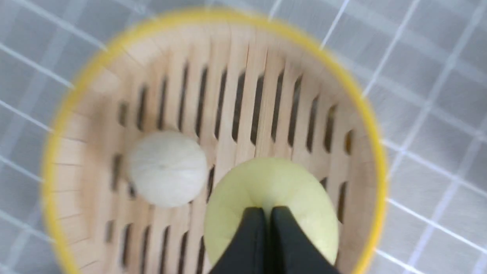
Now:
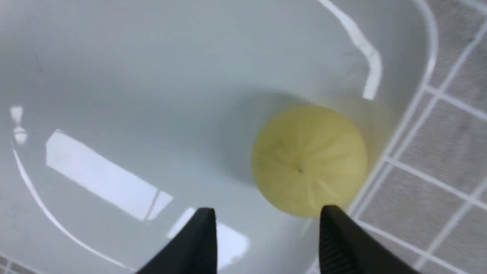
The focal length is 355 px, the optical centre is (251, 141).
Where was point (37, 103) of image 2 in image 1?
out of view
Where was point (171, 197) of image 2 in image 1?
out of view
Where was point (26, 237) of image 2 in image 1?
out of view
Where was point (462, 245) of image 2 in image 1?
out of view
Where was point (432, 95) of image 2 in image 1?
out of view
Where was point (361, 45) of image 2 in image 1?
out of view
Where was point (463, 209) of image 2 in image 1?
out of view
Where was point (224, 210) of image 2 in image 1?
out of view
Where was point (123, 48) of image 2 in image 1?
out of view
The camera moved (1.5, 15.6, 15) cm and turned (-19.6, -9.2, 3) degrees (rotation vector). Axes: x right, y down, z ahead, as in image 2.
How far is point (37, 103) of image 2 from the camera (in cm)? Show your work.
Match in image 1: out of view, so can't triangulate
Estimated depth ≈ 20.7 cm
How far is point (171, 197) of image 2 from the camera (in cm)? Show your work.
Match in image 1: out of view, so can't triangulate
Estimated depth ≈ 21.1 cm
